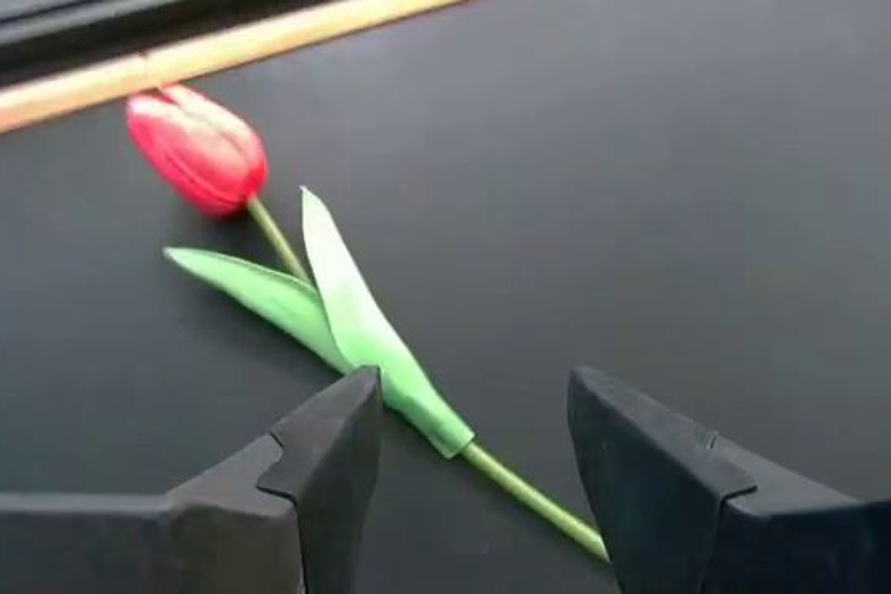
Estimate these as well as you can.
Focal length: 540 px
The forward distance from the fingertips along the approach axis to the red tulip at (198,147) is 7.6 cm.
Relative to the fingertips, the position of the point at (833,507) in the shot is lower.
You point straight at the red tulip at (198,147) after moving 8.3 cm left and 4.4 cm up.
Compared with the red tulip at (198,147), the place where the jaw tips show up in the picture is lower.
